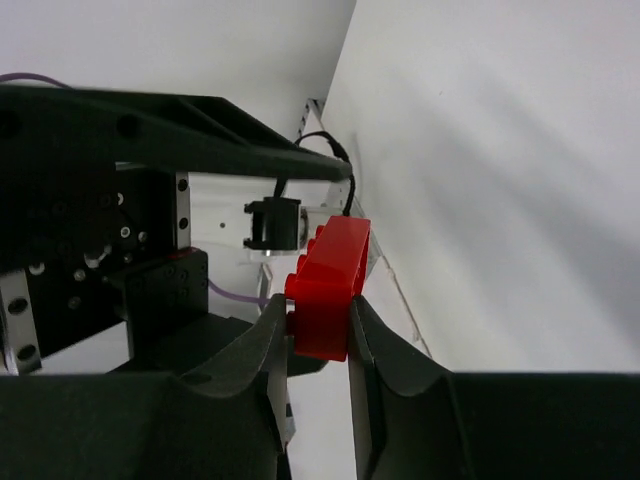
Prompt: Tell me: pixel (319, 115) or the red lego at (330, 285), which is nearer the camera?
Response: the red lego at (330, 285)

Prompt: Check if pixel (63, 239) is closer to camera than pixel (15, 168). Answer yes or no.
Response: no

Prompt: Say how far pixel (542, 261) is from the red lego at (330, 285). Use cm.
Response: ~24.5 cm

Prompt: What's the range from the camera to pixel (160, 106)? Use cm.
Response: ~16.0 cm

Prompt: Would you say pixel (19, 104) lies more than 8 cm from where the camera is? Answer yes or no.
Response: yes

